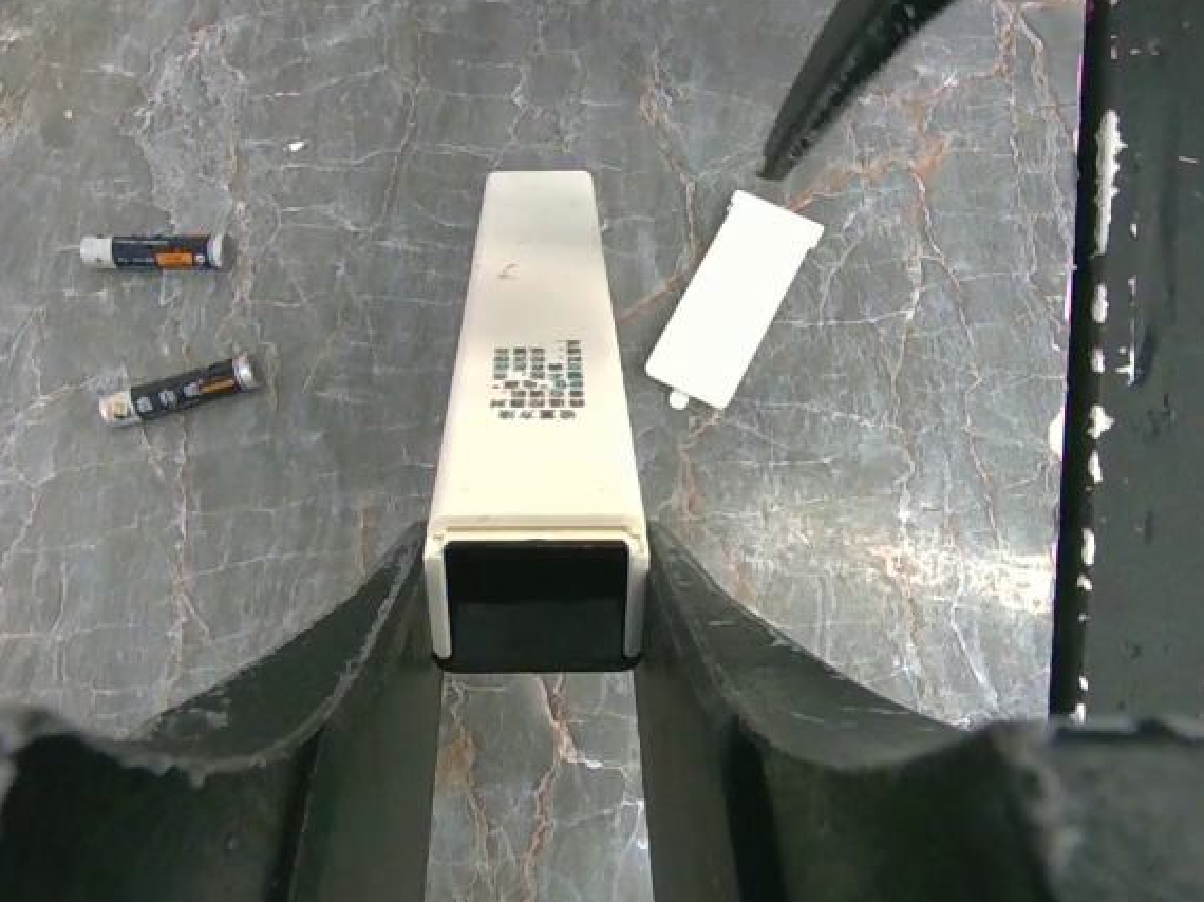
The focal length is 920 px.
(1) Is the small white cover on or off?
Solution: Off, lying on the surface
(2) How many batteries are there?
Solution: Two
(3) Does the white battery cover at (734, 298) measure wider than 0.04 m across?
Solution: No.
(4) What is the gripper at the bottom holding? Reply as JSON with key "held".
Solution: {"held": "white remote control"}
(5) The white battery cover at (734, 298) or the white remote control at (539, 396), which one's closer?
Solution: The white remote control.
